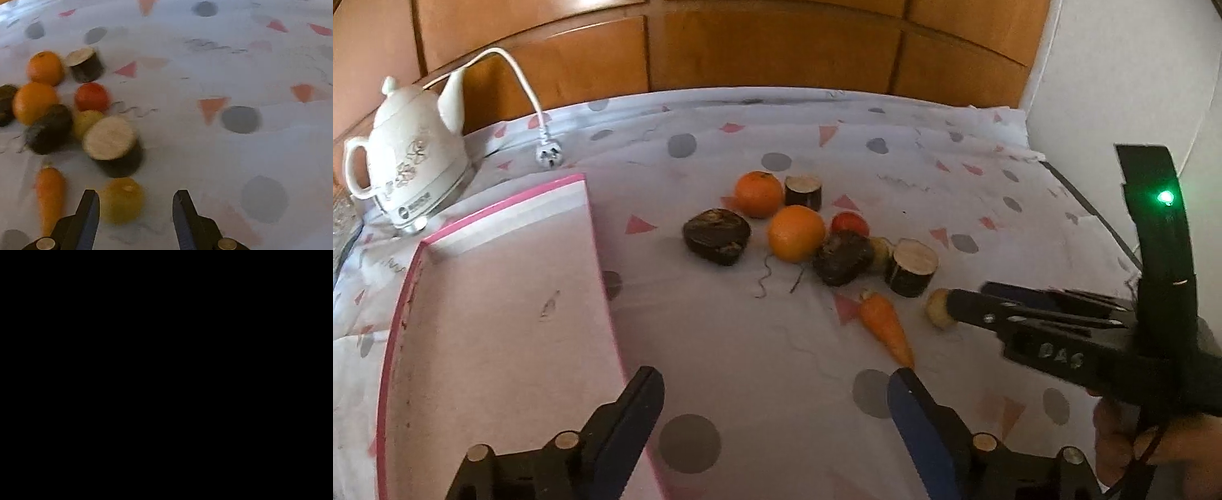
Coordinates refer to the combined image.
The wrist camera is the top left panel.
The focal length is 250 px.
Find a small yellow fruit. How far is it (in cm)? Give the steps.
Position in the image: (121, 200)
Edge pixels: (118, 178), (125, 224)
Size in pixels = sqrt((125 - 118)**2 + (224 - 178)**2) = 47 px
Actual size ~ 2.7 cm
Distance from the camera = focal length * actual size / size in pixels = 250 * 2.7 / 47 = 14.4 cm
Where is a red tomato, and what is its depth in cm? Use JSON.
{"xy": [92, 97], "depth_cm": 19.5}
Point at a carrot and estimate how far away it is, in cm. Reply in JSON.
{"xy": [50, 196], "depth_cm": 15.0}
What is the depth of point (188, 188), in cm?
15.0
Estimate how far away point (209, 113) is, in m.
0.184
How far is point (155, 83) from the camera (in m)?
0.218
